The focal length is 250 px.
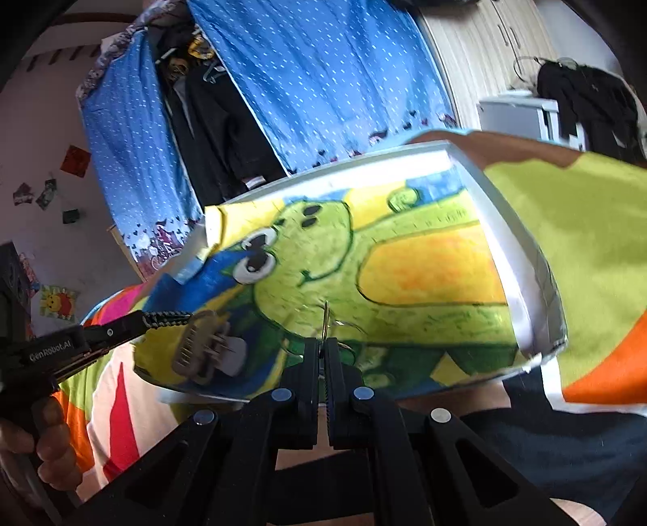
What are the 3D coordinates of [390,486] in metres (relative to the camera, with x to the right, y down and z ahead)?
(0.016, 0.046, 0.040)

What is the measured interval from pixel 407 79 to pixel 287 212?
26.39 inches

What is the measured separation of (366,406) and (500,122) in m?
0.878

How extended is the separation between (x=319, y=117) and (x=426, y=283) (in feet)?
2.561

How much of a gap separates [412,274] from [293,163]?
757mm

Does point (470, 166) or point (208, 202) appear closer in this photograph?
point (470, 166)

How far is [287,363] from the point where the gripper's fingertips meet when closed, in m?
0.056

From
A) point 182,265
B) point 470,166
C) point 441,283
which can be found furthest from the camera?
point 182,265

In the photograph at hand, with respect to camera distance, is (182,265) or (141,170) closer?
(182,265)

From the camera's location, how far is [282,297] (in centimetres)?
21.6

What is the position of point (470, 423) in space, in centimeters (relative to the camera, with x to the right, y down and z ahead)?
(8.7, 8.2, 10.6)

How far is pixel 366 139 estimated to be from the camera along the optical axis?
0.723 metres

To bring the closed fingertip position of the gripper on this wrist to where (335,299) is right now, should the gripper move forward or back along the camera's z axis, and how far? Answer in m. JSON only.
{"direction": "forward", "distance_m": 0.065}

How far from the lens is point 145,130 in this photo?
0.709 metres

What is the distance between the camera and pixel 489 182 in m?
0.165

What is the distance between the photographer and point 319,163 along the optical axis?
2.628 ft

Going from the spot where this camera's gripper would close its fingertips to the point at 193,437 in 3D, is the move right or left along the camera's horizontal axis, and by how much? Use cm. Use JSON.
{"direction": "left", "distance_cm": 3.7}

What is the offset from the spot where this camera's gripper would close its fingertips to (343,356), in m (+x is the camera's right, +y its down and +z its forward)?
(0.015, 0.014, 0.032)

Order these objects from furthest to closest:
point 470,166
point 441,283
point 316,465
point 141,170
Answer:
point 141,170 > point 470,166 > point 441,283 > point 316,465

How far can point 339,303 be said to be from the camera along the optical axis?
0.190 metres

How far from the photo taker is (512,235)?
0.461 ft

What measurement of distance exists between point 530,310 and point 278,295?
202 millimetres

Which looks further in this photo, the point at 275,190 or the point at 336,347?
the point at 275,190

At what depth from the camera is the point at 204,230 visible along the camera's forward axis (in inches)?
12.53

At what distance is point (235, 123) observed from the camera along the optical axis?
771mm

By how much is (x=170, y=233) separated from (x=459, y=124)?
132.1cm

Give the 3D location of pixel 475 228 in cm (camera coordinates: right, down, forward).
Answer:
(13.4, -4.5, 18.0)
